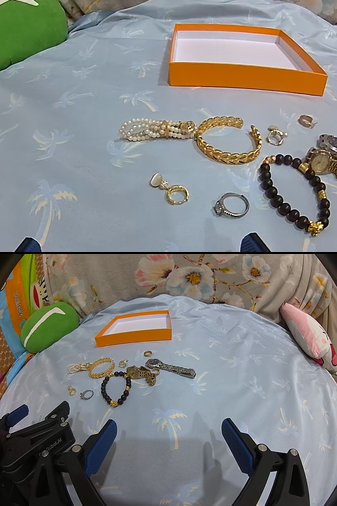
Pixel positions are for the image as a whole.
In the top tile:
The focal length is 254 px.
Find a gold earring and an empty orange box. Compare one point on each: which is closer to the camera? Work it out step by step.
Gold earring: at (172, 190), depth ≈ 17.9 cm
Empty orange box: at (244, 77), depth ≈ 27.1 cm
Comparison: 17.9 < 27.1
Answer: gold earring
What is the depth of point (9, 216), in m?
0.18
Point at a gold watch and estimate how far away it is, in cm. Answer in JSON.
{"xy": [333, 165], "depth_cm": 16.6}
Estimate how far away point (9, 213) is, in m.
0.18
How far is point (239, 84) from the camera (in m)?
0.28
